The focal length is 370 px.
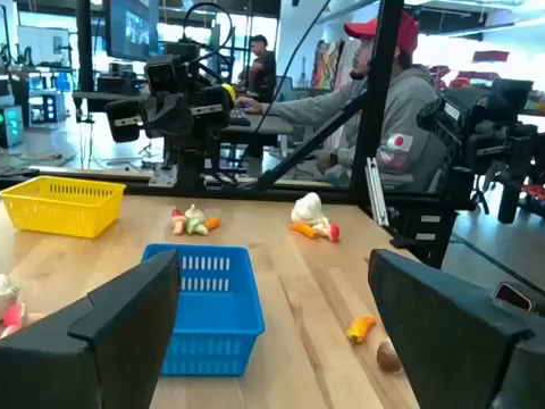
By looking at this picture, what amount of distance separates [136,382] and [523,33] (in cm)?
463.5

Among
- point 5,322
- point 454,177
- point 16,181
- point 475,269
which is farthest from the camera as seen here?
point 475,269

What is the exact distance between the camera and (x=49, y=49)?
3173 mm

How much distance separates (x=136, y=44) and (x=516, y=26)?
12.238 ft

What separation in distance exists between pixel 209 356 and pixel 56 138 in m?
3.71

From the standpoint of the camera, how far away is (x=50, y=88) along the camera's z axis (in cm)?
334.2

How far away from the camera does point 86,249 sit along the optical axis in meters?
0.49

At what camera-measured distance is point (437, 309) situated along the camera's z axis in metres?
0.08

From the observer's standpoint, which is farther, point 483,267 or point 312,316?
point 483,267

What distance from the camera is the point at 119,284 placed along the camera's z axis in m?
0.08

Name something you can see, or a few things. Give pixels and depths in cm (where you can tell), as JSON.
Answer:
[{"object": "person", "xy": [388, 102]}, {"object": "blue basket", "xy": [206, 307], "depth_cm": 39.8}]

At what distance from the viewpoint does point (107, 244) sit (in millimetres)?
510

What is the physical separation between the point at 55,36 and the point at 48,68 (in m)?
0.29

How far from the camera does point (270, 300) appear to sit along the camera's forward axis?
0.43 metres

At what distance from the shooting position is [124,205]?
662 millimetres

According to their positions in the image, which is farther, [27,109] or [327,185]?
[27,109]

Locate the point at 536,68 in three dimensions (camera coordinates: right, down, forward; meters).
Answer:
(2.464, -1.271, 3.643)

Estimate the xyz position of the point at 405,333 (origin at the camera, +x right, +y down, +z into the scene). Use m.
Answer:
(0.032, 0.031, 0.090)
